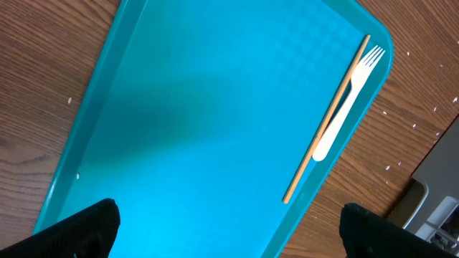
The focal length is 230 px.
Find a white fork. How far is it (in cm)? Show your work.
Pixel: (367, 64)
Edges: (314, 159), (377, 46)
Apparent size = √((377 − 314)² + (159 − 46)²) = 129 px
Physical size ≈ 16.1 cm
Depth = focal length × physical size ÷ apparent size = 230 × 16.1 ÷ 129 = 28.7 cm
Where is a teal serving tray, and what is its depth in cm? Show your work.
Pixel: (220, 71)
Edges: (92, 78), (331, 168)
Apparent size = √((331 − 92)² + (168 − 78)²) = 255 px
Physical size ≈ 30.1 cm
Depth = focal length × physical size ÷ apparent size = 230 × 30.1 ÷ 255 = 27.1 cm
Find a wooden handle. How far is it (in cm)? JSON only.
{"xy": [345, 82], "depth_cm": 29.1}
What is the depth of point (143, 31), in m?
0.221
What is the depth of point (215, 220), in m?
0.309
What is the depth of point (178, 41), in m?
0.231
